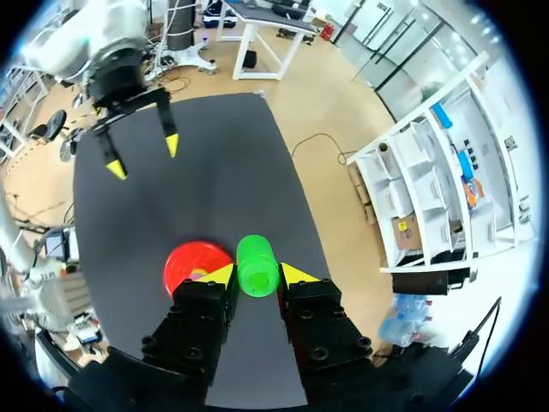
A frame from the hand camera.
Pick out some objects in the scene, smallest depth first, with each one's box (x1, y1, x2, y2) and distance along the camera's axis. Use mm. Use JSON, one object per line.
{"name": "red plate", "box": [164, 241, 233, 296], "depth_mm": 364}
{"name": "white plastic bin", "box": [392, 124, 433, 167], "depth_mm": 902}
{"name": "white plastic bin", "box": [377, 179, 413, 218], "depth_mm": 1133}
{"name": "cardboard box", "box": [392, 213, 421, 250], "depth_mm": 1188}
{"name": "white plastic bin", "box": [358, 148, 401, 184], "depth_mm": 1249}
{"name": "cardboard box", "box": [365, 204, 377, 225], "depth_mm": 1393}
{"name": "cardboard box", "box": [356, 185, 371, 204], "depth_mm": 1419}
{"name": "cardboard box", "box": [347, 164, 363, 187], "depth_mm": 1472}

